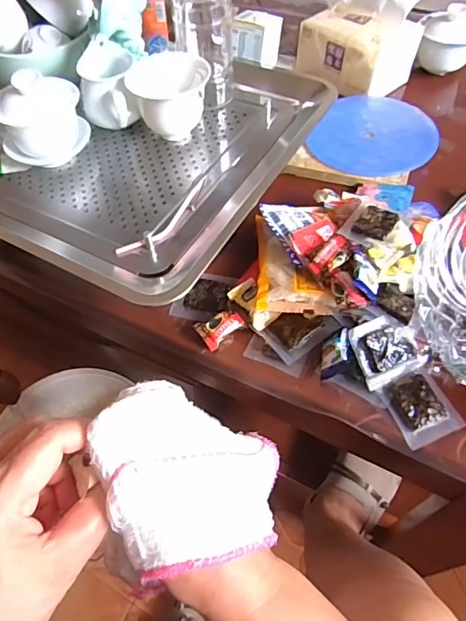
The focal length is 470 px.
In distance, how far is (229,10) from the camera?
539 mm

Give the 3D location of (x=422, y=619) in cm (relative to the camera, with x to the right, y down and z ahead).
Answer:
(12.2, 20.0, 30.1)

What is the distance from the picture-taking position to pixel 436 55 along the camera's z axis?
0.70 m

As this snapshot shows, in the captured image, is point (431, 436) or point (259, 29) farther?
point (259, 29)

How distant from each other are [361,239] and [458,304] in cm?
10.5

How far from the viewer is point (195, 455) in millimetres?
235

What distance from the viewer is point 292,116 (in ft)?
1.93

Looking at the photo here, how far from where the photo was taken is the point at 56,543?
0.673ft

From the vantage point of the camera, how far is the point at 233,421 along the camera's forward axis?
0.79 m

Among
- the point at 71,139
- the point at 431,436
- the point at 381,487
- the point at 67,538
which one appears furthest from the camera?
the point at 381,487

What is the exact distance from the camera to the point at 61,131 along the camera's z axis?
519 mm

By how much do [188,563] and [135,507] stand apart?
35 mm

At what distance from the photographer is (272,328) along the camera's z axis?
0.44 m

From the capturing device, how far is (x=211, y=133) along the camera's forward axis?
574mm

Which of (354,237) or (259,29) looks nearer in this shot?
(354,237)

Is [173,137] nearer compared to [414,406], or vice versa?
[414,406]

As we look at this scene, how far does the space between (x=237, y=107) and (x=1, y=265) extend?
1.163 ft

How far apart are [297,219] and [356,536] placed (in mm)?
373

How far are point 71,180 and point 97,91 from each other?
10.9 cm

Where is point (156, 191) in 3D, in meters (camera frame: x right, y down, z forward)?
(-0.083, -0.128, 0.507)

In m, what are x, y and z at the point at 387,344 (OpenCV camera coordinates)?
(0.134, 0.030, 0.418)

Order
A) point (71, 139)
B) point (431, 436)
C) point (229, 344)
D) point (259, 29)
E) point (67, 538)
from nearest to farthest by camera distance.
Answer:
1. point (67, 538)
2. point (431, 436)
3. point (229, 344)
4. point (71, 139)
5. point (259, 29)

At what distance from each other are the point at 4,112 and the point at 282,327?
0.38m
